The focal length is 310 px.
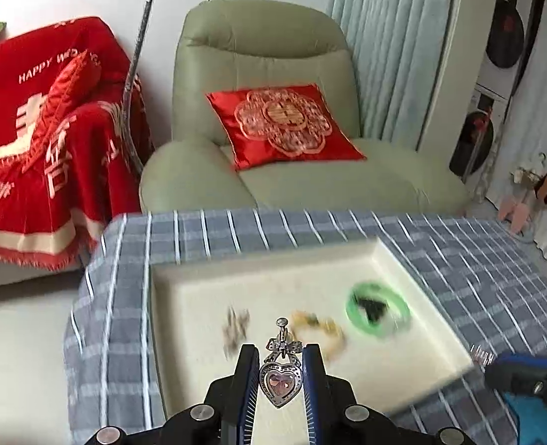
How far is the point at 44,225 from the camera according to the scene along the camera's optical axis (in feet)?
2.247

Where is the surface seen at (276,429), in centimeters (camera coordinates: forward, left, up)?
(20.5, -0.2, -16.3)

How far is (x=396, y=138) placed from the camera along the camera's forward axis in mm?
1207

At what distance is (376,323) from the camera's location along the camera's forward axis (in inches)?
11.88

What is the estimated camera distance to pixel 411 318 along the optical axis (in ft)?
1.052

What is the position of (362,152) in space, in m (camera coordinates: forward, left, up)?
(1.020, -0.302, 0.249)

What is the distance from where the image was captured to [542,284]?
416mm

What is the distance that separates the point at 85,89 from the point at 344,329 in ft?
3.269

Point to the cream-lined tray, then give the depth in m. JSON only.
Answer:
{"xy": [197, 373], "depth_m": 0.241}

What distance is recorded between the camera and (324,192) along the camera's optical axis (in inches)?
29.89

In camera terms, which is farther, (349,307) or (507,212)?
(507,212)

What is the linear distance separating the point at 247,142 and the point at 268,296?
0.645m

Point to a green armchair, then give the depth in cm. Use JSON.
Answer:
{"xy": [278, 132], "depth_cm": 89.8}

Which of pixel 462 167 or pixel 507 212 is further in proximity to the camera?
pixel 507 212

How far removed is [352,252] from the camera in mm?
389

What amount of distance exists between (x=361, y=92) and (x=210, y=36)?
715 mm

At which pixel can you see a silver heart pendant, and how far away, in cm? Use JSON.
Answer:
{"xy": [280, 379], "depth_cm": 11.9}

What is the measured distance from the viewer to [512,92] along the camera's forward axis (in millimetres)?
1749

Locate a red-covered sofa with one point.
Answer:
(2, 190)

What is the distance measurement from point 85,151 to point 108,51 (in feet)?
2.516

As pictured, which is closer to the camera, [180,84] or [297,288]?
[297,288]
